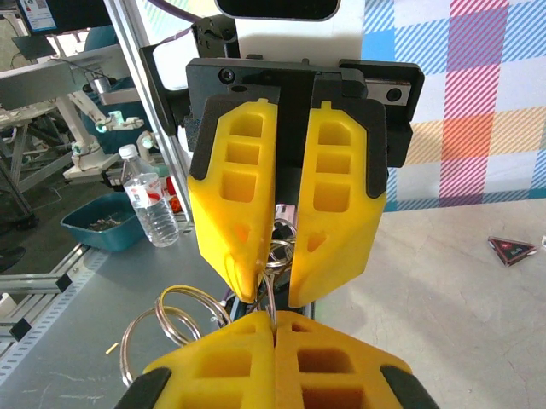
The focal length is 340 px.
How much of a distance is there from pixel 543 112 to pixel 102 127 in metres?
1.212

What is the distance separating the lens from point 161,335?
0.524 meters

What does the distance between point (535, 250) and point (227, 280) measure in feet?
1.968

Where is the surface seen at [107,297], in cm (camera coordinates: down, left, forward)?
(17.4, 30.5, 62.7)

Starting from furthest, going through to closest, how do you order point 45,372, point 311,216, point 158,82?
point 45,372
point 158,82
point 311,216

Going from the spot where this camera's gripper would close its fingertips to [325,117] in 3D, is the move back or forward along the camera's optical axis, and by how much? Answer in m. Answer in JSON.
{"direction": "forward", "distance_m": 0.022}

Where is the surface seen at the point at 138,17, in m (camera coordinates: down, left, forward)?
(-0.352, 0.243, 0.620)

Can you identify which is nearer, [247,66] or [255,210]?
[255,210]

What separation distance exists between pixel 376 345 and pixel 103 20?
2.727ft

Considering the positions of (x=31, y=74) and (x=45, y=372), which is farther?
(x=31, y=74)

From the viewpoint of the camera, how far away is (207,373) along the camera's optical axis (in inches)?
2.76

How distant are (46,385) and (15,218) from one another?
10.498ft

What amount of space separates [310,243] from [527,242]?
2.000 feet

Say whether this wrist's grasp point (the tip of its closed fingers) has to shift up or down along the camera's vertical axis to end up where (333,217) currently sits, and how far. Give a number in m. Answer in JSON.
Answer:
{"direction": "up", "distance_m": 0.032}

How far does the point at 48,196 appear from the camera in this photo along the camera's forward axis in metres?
3.461

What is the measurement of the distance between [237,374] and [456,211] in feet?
2.246

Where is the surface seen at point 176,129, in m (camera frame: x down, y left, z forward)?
(-0.103, 0.125, 0.451)

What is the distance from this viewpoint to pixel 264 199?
99mm

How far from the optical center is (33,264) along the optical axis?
2331 mm

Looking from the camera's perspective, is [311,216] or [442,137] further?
[442,137]

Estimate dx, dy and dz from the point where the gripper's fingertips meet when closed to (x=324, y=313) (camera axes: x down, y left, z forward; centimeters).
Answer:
(12.6, -8.2, 41.0)

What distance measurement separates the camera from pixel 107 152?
1.275m

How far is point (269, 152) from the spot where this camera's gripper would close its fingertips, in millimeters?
54

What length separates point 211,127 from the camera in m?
0.114

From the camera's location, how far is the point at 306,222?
94 mm

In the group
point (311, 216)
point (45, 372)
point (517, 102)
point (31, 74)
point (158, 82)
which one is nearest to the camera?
point (311, 216)

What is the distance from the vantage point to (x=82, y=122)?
1185 millimetres
